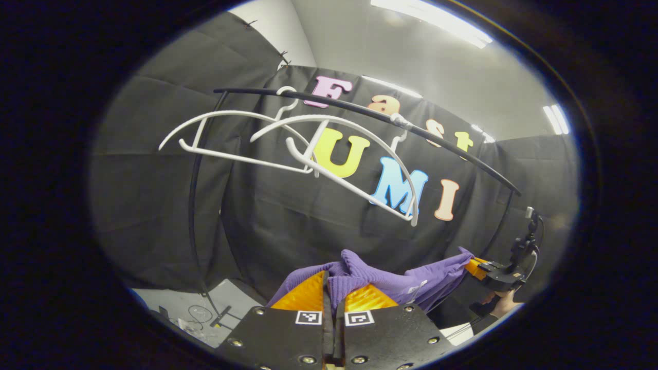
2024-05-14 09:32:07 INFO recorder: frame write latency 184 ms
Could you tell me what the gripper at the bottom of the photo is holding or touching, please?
Purple fabric, possibly a garment

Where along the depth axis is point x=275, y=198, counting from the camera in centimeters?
It's roughly 90 centimeters from the lens.

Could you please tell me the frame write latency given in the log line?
184 ms

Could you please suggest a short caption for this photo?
Gripper with purple fabric near a clothes rail

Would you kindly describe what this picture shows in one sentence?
A fisheye view shows a gripper at a piece of purple fabric, below white hangers on a black rail, with colourful letters on a dark curtain behind.

